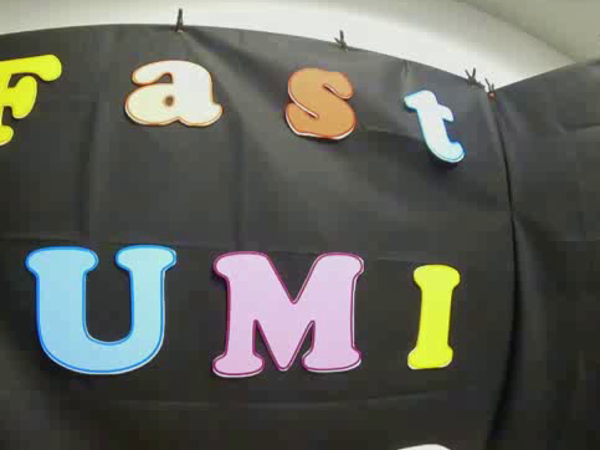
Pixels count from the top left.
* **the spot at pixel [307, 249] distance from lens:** 924 mm.
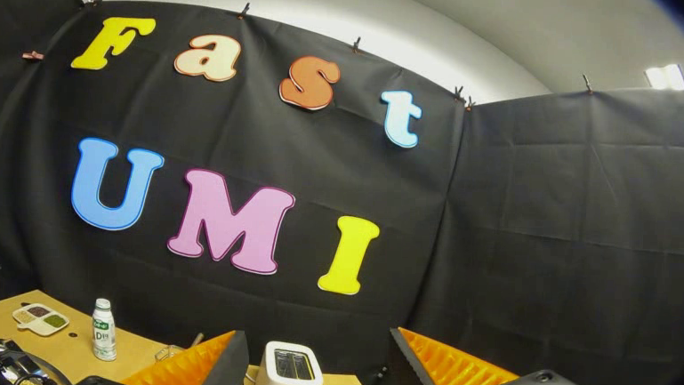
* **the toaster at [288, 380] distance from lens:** 452 mm.
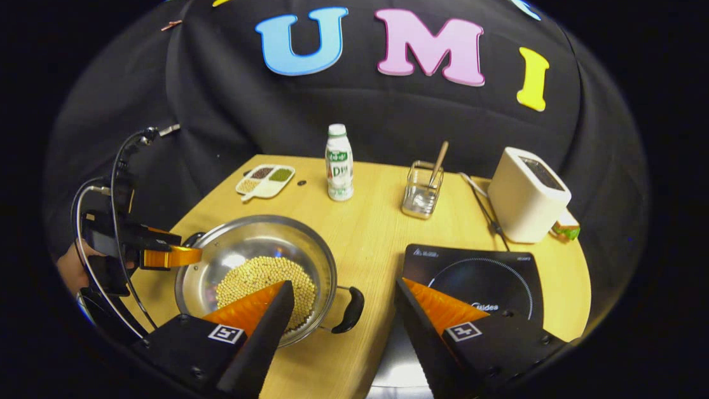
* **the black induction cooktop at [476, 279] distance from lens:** 270 mm.
